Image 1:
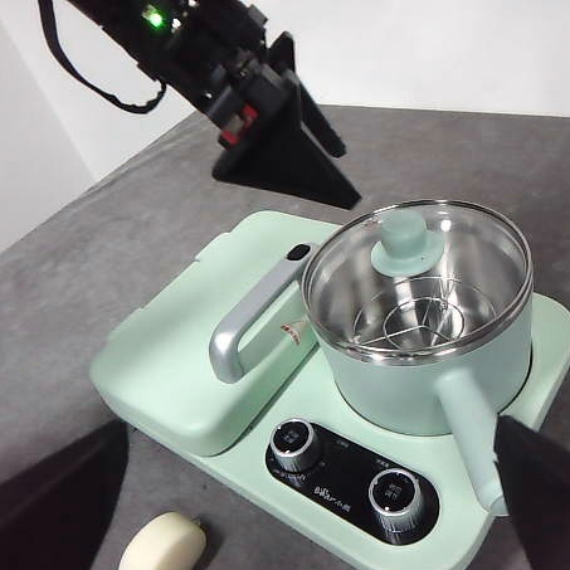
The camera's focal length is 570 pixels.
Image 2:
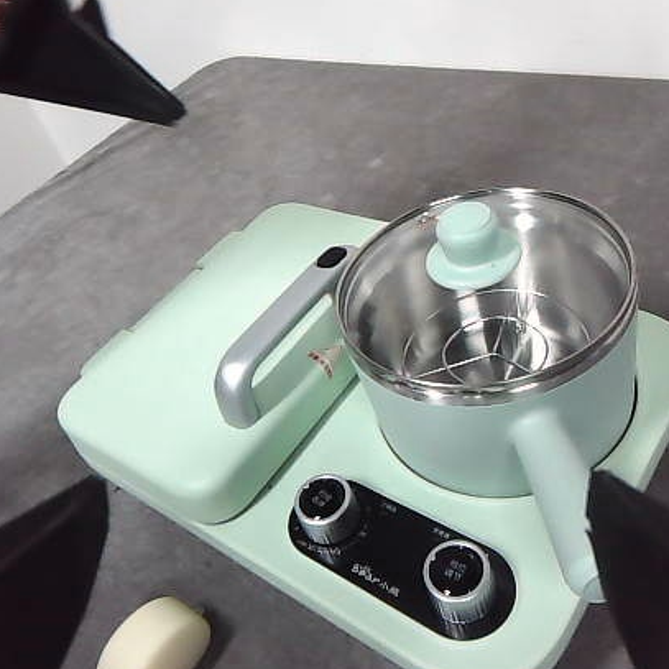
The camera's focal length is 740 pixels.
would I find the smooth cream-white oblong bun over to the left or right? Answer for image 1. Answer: Left
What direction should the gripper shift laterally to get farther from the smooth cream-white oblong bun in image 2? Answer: Right
